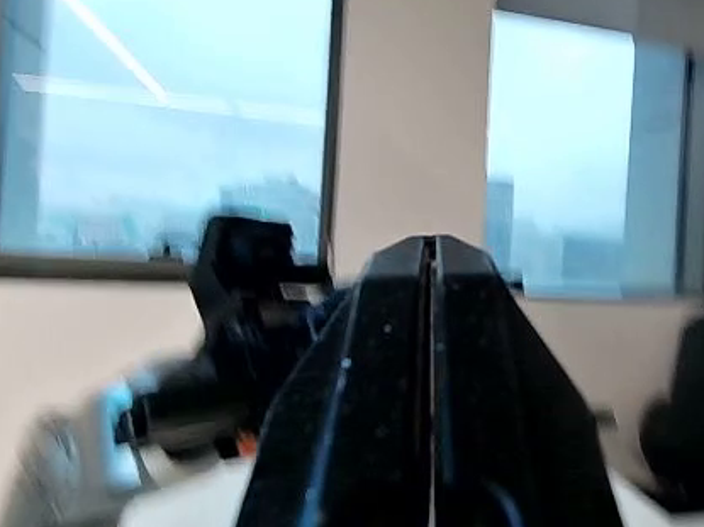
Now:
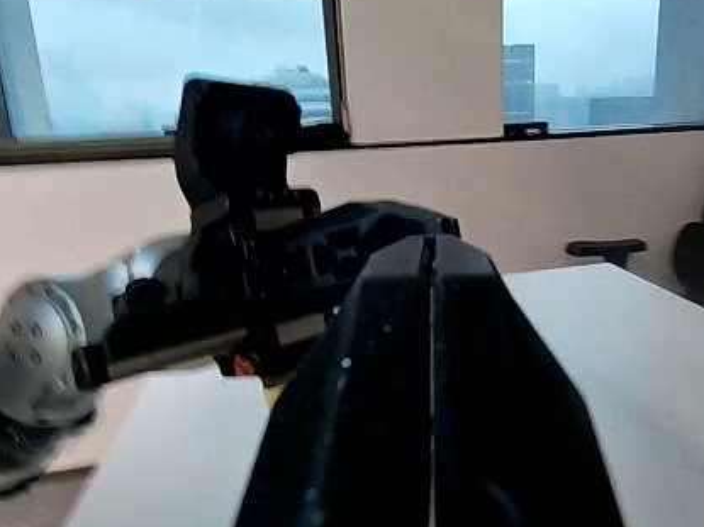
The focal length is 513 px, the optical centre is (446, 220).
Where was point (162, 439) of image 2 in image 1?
out of view
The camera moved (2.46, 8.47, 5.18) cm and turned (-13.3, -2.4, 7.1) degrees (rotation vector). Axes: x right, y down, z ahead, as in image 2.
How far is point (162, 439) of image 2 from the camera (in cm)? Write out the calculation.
In image 1: out of view, so can't triangulate
Depth by eye ≈ 51.3 cm
